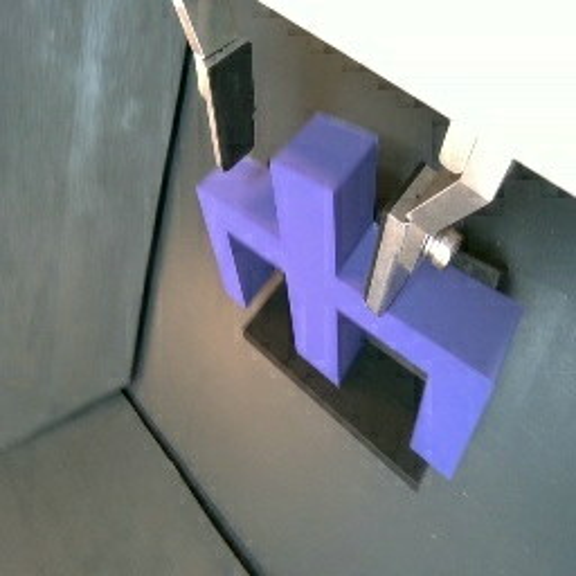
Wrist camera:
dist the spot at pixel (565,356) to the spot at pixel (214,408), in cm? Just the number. 24.1
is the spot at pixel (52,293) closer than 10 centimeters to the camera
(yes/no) no
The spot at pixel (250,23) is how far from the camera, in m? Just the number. 0.258
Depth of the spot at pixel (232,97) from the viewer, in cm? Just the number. 14.9
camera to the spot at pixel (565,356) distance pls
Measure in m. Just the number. 0.160
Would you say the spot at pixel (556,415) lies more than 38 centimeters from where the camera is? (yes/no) no
